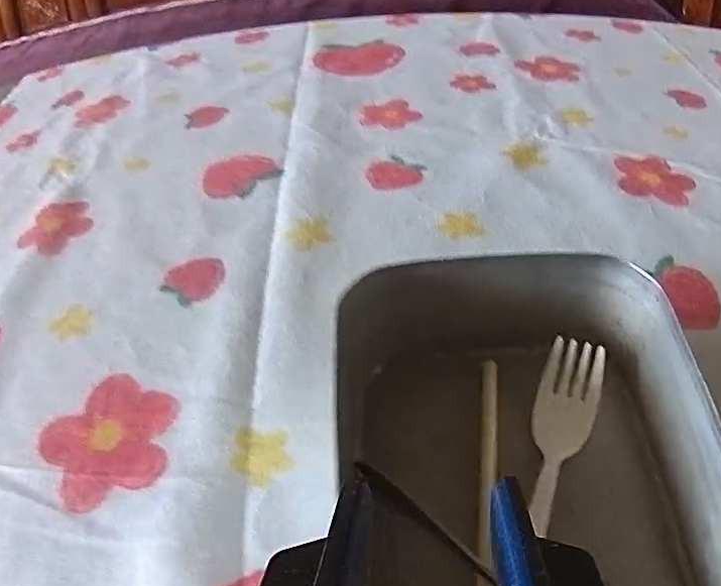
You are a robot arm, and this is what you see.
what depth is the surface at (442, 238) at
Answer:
Somewhere near 32.6 centimetres.
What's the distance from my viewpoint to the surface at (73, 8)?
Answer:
114.3 centimetres from the camera.
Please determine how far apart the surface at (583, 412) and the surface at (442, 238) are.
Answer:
Approximately 13.1 centimetres.
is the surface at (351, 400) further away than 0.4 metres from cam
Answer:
no
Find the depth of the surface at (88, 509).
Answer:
Depth: 22.6 centimetres.
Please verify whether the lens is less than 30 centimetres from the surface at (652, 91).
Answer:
no
